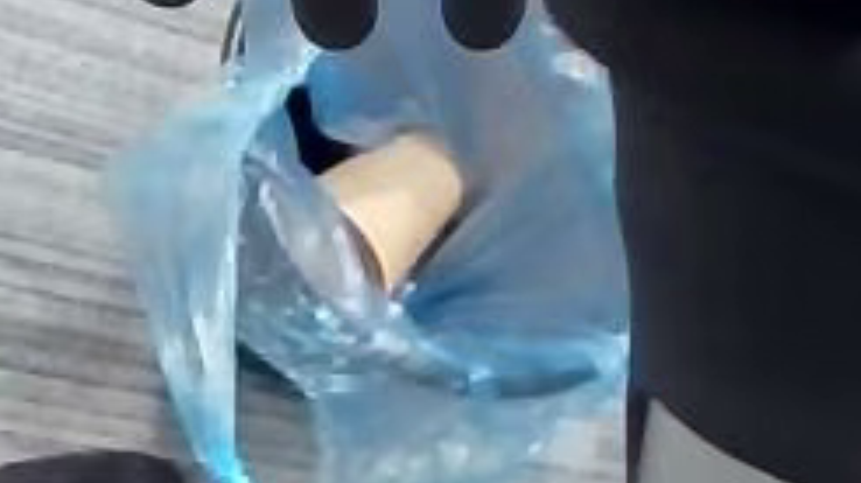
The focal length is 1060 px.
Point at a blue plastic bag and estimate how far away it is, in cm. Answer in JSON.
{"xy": [442, 386], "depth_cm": 40.3}
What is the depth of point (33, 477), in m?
0.527
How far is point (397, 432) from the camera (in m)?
0.394
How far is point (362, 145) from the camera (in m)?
0.609
